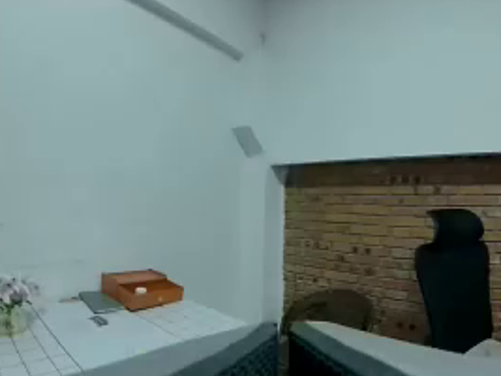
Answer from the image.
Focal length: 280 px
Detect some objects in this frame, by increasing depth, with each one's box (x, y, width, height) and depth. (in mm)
gray flat object: [79, 291, 45, 23], 934 mm
brown round-back chair: [280, 290, 93, 45], 1514 mm

